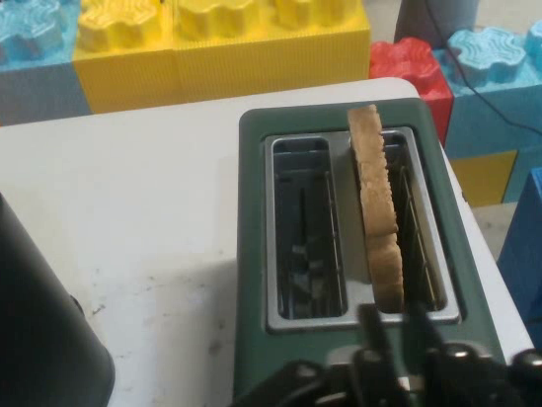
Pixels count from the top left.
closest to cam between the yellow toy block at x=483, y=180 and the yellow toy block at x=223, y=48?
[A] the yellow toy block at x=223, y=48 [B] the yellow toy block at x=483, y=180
A

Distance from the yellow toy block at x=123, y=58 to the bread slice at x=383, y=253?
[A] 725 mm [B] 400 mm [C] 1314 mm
A

